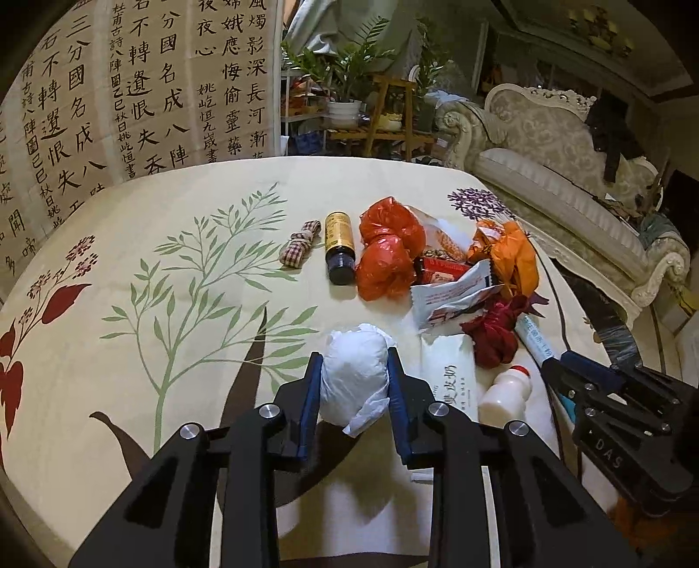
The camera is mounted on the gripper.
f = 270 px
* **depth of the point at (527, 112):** 1.331 metres
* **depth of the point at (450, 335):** 0.172 metres
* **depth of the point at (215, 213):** 0.258 metres
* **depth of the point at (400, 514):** 0.096 metres
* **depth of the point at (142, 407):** 0.113 metres
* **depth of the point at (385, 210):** 0.199 metres
